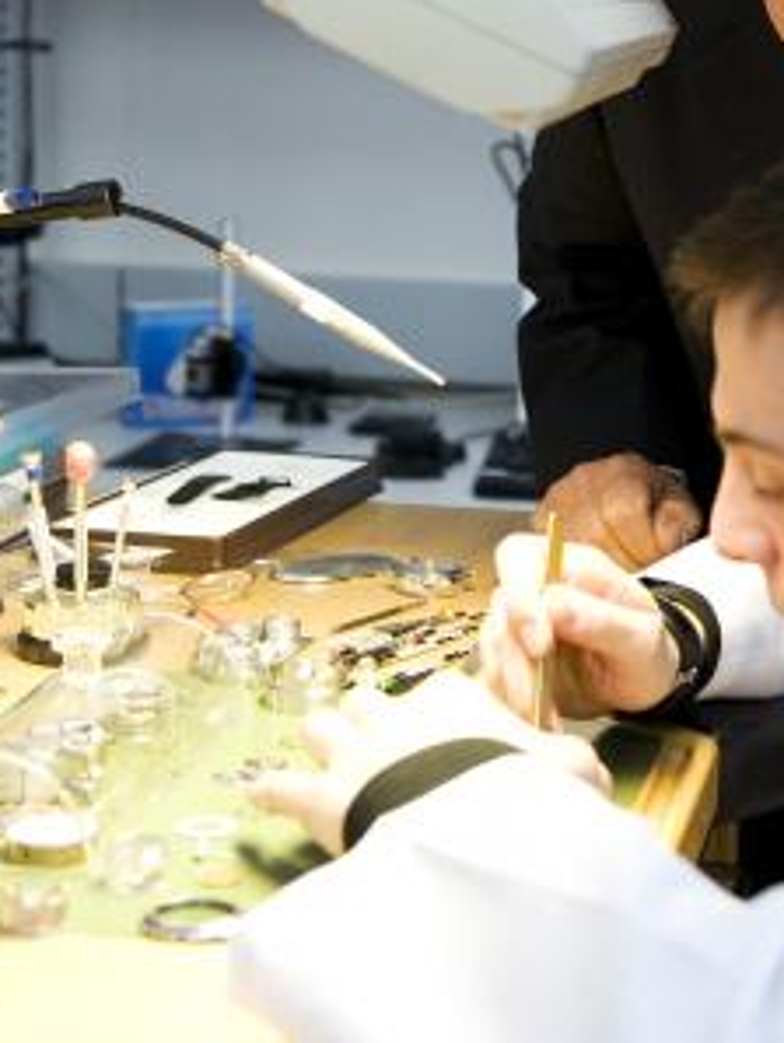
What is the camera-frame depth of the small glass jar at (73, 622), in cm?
150.6
